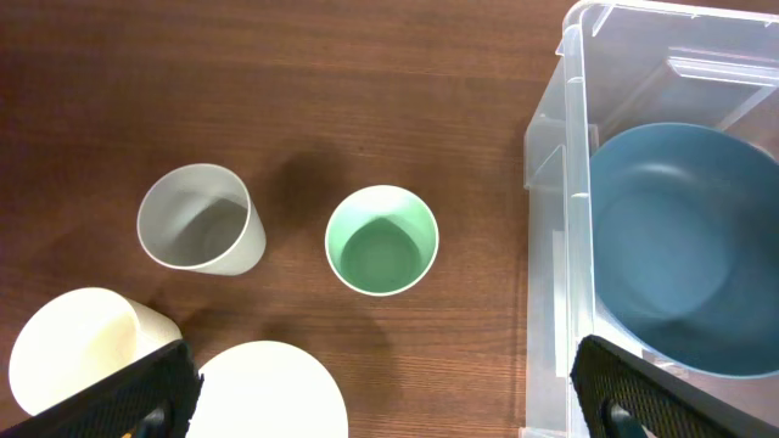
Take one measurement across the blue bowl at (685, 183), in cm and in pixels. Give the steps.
Physical span: about 19.9 cm
Edges: (684, 124), (684, 364)
Span in pixels = 364 - 124 = 240 px
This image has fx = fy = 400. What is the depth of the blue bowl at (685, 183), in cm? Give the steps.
Depth = focal length * physical span / span in pixels = 400 * 19.9 / 240 = 33.2 cm
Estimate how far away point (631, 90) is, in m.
0.333
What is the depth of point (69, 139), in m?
0.384
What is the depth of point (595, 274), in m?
0.346
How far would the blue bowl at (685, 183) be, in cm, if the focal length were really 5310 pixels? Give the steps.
Depth = focal length * physical span / span in pixels = 5310 * 19.9 / 240 = 440.3 cm
